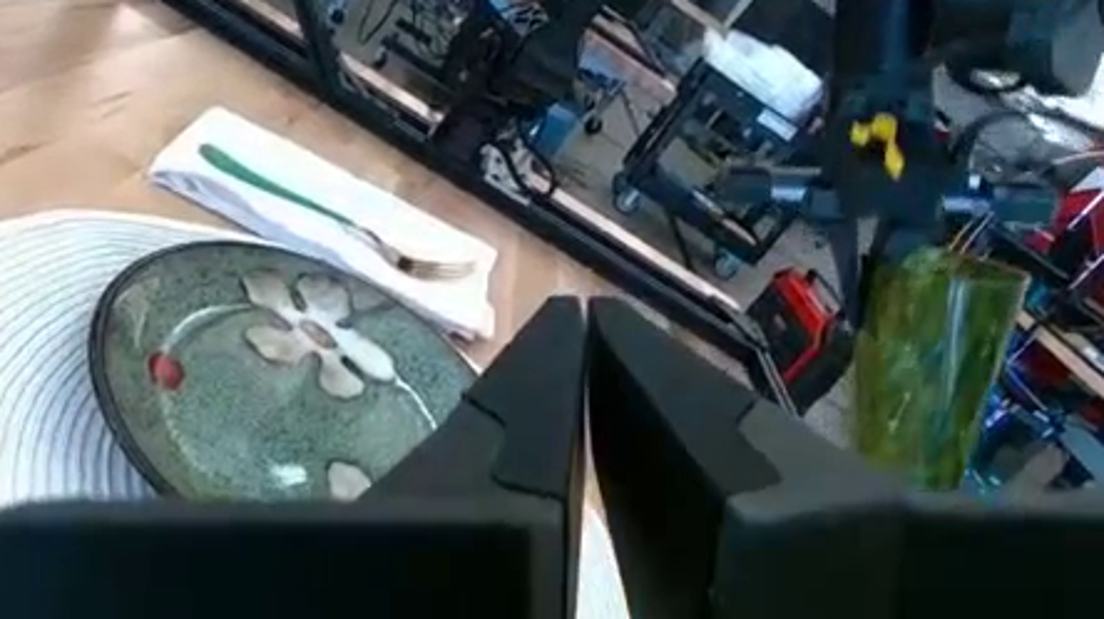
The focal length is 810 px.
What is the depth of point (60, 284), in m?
0.362
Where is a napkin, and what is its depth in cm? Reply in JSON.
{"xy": [448, 302], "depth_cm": 55.4}
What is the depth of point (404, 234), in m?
0.588
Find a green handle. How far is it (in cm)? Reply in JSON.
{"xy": [227, 165], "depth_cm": 53.8}
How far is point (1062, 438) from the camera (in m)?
3.208
